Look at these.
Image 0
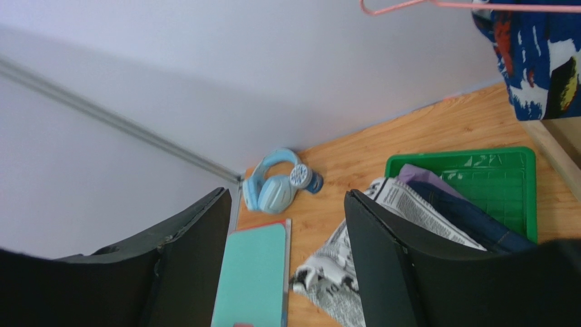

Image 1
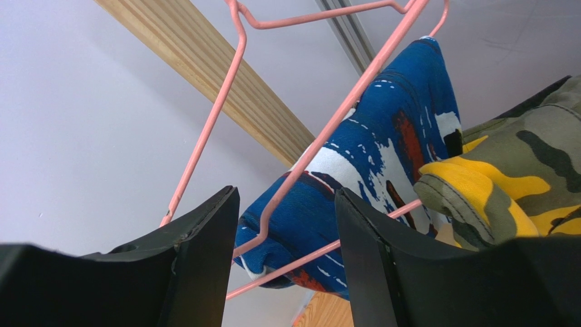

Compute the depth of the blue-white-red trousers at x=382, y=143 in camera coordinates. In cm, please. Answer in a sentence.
From the viewpoint of this photo, the blue-white-red trousers at x=382, y=143 is 24.0 cm away.
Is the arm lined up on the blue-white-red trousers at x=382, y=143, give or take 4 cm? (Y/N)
N.
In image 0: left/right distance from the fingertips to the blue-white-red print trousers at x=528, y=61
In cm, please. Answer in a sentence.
The side offset from the fingertips to the blue-white-red print trousers at x=528, y=61 works out to 25.5 cm to the right.
